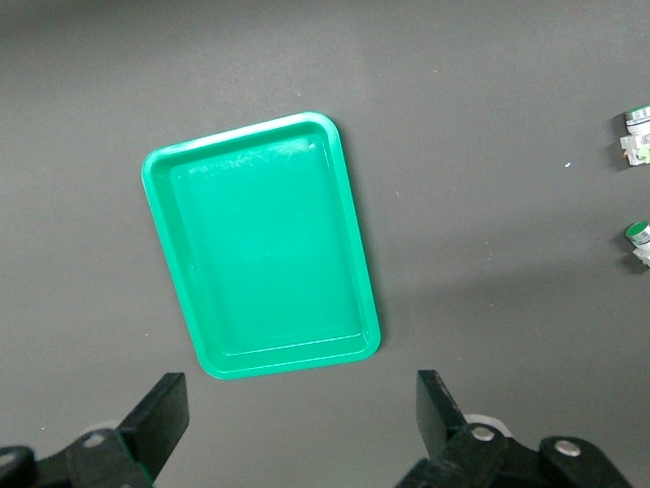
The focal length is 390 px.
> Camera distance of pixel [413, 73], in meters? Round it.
Approximately 0.47 m.
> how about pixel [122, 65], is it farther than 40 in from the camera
No.
